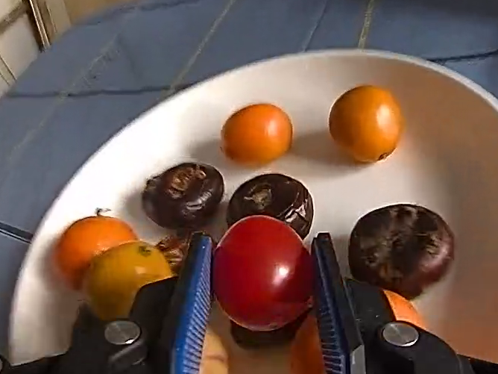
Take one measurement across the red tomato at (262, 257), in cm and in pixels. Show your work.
Real span ≈ 3.2 cm
Edge pixels: (262, 215), (262, 331)
Span in the image = 331 - 215 = 116 px
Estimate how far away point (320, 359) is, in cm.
12.8
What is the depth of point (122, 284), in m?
0.16
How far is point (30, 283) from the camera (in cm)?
21.3
